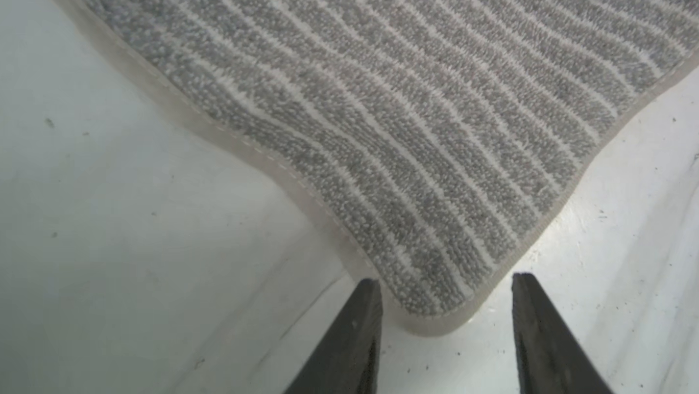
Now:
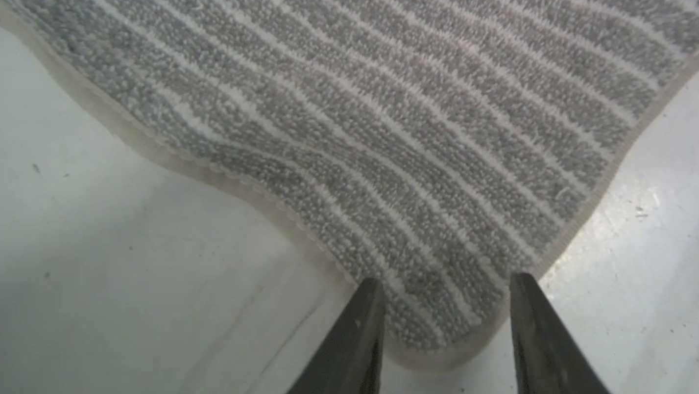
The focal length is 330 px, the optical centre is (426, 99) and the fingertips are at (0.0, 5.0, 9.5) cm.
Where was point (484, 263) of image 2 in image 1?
[478, 244]
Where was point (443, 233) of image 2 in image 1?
[445, 217]
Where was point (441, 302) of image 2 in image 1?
[439, 276]
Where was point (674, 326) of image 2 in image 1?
[618, 304]
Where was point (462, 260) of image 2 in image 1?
[460, 241]
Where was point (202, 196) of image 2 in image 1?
[229, 167]
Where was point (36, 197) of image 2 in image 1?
[48, 153]
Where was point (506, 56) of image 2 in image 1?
[508, 75]
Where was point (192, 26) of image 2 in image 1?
[228, 4]
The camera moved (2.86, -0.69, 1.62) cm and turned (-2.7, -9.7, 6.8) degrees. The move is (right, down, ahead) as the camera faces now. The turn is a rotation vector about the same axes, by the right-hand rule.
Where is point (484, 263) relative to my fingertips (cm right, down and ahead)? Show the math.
Same point in image 1: (478, 244)
Lens distortion: small
Without the rotation = (478, 244) rotated by (2.7, 9.7, -6.8) degrees = (552, 221)
Shift in x = 552 − 484 = 68 px
Pixels from centre = 552 − 426 = 126 px
Depth = (focal length × move right − pixels from centre × move ahead) / shift = (330 × 2.86 − 126 × 1.62) / 68 = (943.8 − 204.12) / 68 = 739.68 / 68 = 10.9 cm
Right of the camera ≈ 1.9 cm
Down from the camera ≈ 5.1 cm
Offset = (right, down, depth) − fingertips = (1.9, 5.1, 10.9) − (0.0, 5.0, 9.5) = (1.9, 0.1, 1.4) cm
Between the fingers? maybe
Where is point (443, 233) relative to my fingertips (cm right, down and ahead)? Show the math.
Same point in image 1: (445, 217)
Lens distortion: small
Without the rotation = (445, 217) rotated by (2.7, 9.7, -6.8) degrees = (515, 196)
Shift in x = 515 − 443 = 72 px
Pixels from centre = 515 − 426 = 89 px
Depth = (focal length × move right − pixels from centre × move ahead) / shift = (330 × 2.86 − 89 × 1.62) / 72 = (943.8 − 144.18) / 72 = 799.62 / 72 = 11.1 cm
Right of the camera ≈ 0.6 cm
Down from the camera ≈ 4.2 cm
Offset = (right, down, depth) − fingertips = (0.6, 4.2, 11.1) − (0.0, 5.0, 9.5) = (0.6, -0.8, 1.6) cm
Between the fingers? no
